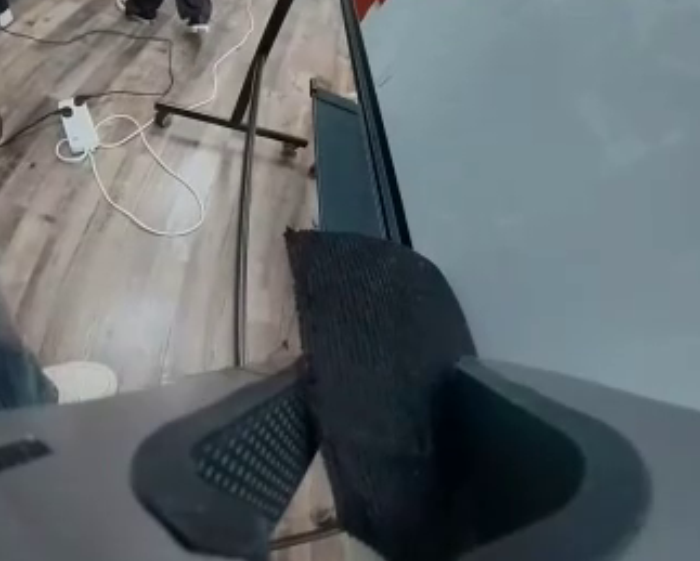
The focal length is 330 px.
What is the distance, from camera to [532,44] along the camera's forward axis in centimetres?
9.9

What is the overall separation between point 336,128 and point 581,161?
151mm

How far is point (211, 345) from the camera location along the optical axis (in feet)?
2.952

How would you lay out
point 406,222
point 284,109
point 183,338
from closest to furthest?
1. point 406,222
2. point 183,338
3. point 284,109

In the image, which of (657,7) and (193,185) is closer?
(657,7)

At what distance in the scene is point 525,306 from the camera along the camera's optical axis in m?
0.108

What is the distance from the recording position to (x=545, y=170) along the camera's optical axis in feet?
0.329

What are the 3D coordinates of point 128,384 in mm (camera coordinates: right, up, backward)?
(-563, -284, -780)

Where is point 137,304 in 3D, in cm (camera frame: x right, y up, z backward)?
(-57.9, -8.5, -84.4)

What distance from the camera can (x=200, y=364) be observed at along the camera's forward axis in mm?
872

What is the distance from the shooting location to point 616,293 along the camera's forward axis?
80 millimetres

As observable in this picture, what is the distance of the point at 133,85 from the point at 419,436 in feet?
4.800

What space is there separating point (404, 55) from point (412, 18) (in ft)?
0.099

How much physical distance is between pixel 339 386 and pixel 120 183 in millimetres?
1128

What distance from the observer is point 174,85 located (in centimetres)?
108.6

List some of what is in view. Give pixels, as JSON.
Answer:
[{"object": "black felt eraser", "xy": [376, 375]}]

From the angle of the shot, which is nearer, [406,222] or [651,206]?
[651,206]

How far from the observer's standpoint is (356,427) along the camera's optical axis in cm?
9.7
